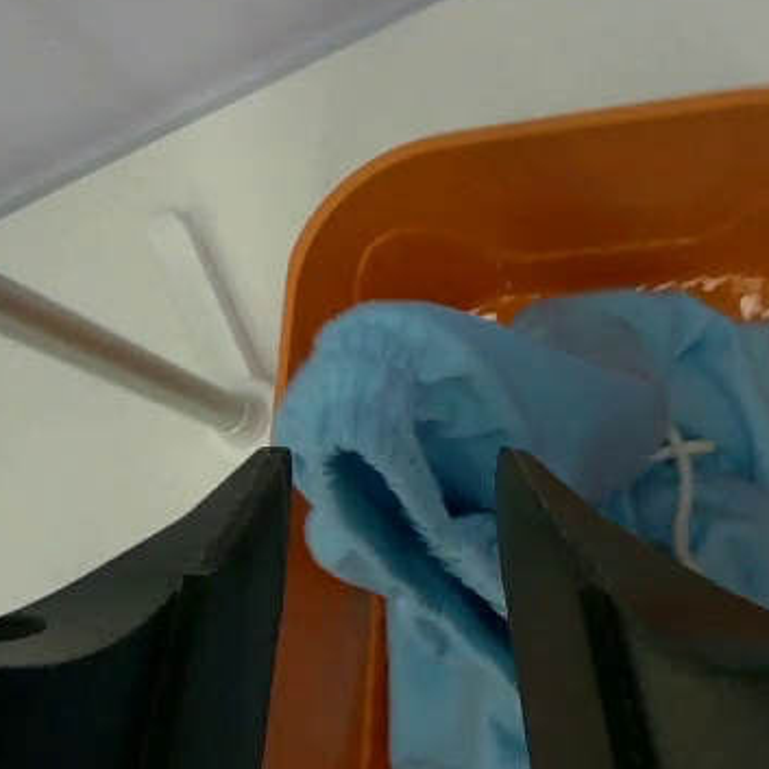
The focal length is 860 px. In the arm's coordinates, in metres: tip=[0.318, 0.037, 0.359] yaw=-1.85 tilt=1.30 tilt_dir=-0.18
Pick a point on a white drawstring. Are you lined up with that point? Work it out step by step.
White drawstring: pixel (680, 449)
Spot straight below the gripper: (618, 644)
Error right in the picture ~ 0.045 m
Error up in the picture ~ 0.086 m
Picture right, in the arm's axes = (cos(yaw), sin(yaw)) = (cos(-1.85), sin(-1.85)) = (-0.276, -0.961)
Picture up, in the arm's axes = (-sin(yaw), cos(yaw)) = (0.961, -0.276)
Move = error right * picture right + error up * picture up = 0.045 * (-0.276, -0.961) + 0.086 * (0.961, -0.276) = (0.070, -0.067) m
Target = tip + move = (0.318, 0.037) + (0.070, -0.067) = (0.388, -0.030) m
Length of the move = sqrt(0.070**2 + (-0.067)**2) = 0.097 m
Lined up (within 0.02 m)? 0.097 >= 0.02, so no
